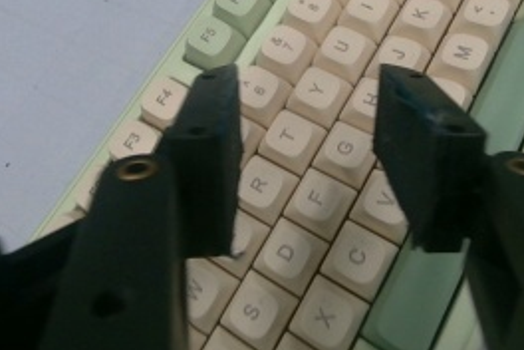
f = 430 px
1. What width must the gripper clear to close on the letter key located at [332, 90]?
1.6 centimetres
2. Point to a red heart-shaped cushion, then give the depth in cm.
not in frame
